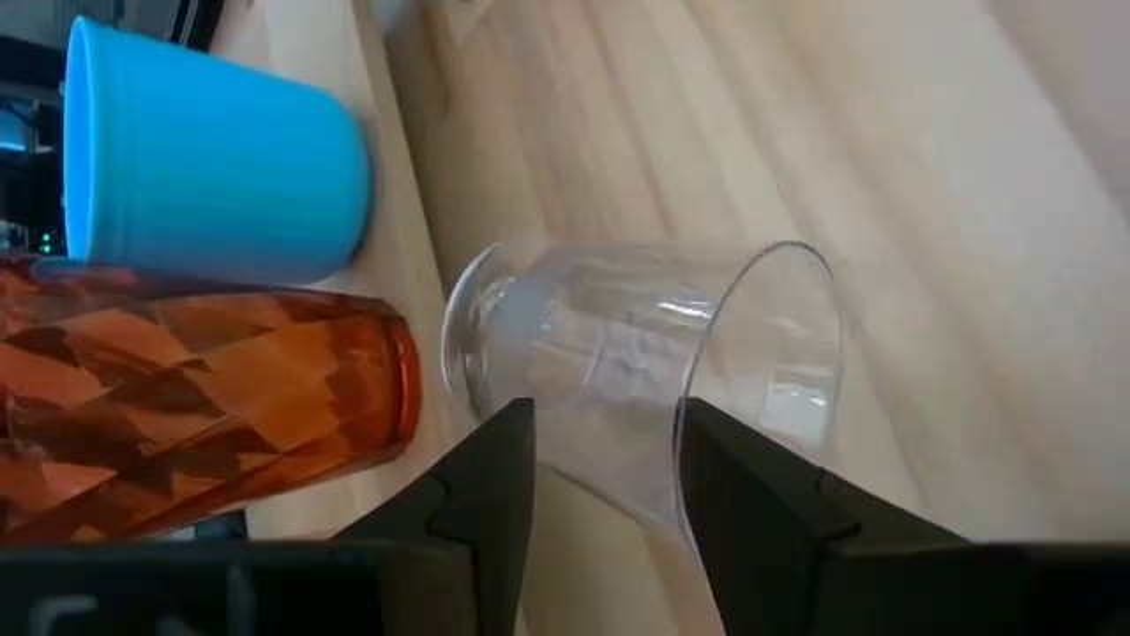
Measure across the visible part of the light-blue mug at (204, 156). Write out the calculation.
True size ≈ 11.4 cm
Edge pixels: (64, 136), (370, 180)
Size in the image = √((370 - 64)² + (180 - 136)²) = 309 px
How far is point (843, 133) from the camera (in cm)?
15.2
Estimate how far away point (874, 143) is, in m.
0.146
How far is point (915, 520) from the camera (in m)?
0.064
